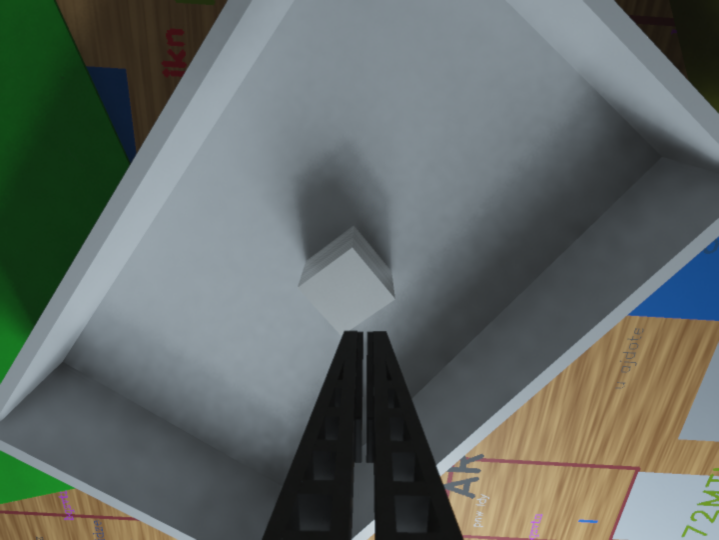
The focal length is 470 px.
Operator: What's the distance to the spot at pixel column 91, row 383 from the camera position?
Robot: around 9.6 inches
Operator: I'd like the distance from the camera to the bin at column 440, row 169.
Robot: around 7.9 inches
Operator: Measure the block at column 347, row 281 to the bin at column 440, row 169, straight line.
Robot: around 2.5 inches
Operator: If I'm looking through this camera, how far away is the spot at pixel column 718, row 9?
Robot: around 6.2 inches
